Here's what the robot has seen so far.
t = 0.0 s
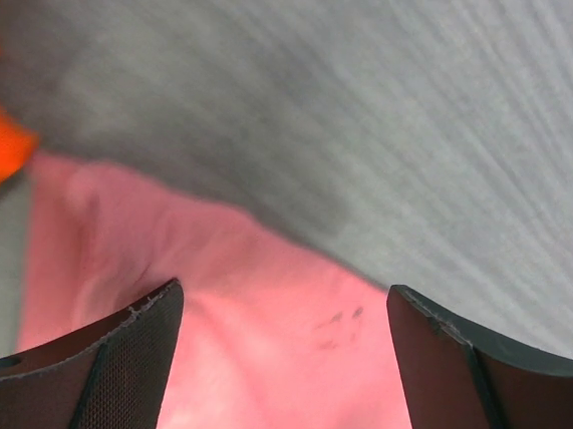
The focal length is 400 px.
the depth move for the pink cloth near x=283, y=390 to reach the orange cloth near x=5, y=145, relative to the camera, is closer
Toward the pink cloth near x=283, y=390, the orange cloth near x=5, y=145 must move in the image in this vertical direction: down.
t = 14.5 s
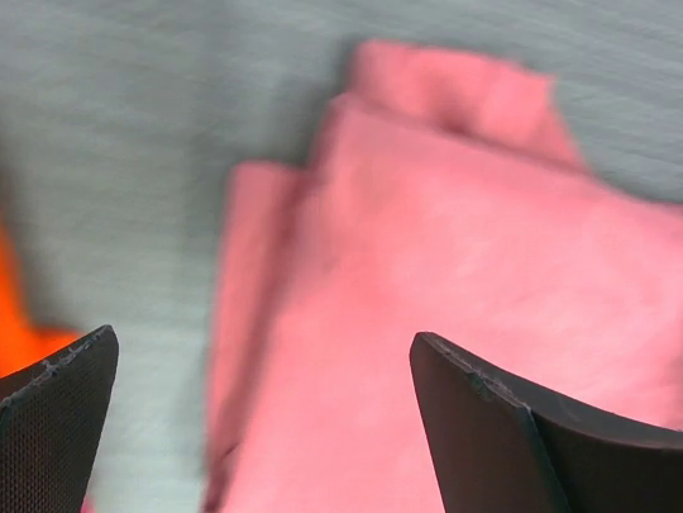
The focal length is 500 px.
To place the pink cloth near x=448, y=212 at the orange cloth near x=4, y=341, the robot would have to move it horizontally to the left in the image.
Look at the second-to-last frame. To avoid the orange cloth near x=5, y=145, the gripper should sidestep right.
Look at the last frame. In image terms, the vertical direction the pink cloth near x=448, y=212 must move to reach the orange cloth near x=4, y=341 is down.
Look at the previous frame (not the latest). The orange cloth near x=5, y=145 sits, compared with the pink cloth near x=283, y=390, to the left in the photo.
